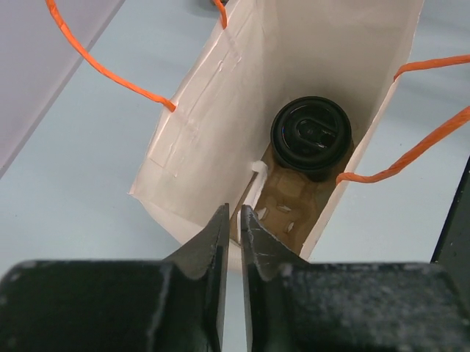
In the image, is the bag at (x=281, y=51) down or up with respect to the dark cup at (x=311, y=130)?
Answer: up
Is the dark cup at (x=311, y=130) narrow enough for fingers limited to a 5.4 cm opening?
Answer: no
